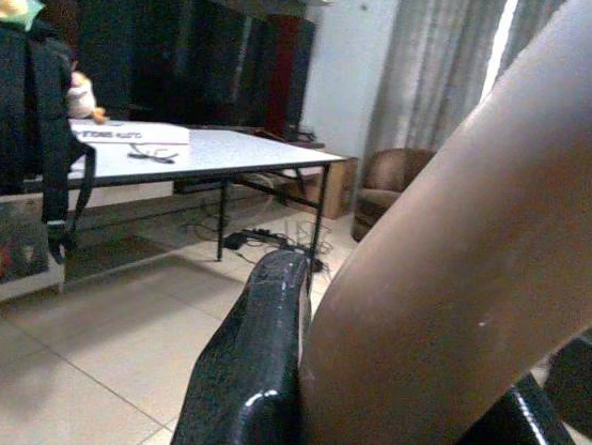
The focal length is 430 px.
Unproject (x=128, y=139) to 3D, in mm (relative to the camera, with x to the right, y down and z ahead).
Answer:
(-492, -243, 1286)

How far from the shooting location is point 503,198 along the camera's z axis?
0.049 meters

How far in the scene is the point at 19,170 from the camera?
0.727 metres

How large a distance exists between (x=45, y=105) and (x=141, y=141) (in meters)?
0.618

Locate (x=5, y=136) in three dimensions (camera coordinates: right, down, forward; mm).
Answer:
(-459, -136, 696)

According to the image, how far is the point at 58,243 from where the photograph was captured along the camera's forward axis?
2.580ft

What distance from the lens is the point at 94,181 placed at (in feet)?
2.894

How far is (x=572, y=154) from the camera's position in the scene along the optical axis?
4.6 cm

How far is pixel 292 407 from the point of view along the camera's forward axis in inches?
2.22

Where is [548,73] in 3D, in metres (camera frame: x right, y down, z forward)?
(0.029, -0.017, 0.049)

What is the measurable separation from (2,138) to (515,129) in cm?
82.2

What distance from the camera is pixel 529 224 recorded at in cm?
4.9

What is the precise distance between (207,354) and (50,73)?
0.804 meters

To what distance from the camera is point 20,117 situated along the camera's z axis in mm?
691

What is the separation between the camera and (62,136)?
752 millimetres

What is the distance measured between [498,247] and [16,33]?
834 mm

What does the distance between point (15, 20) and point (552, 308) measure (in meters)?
0.859

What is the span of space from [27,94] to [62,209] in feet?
0.641
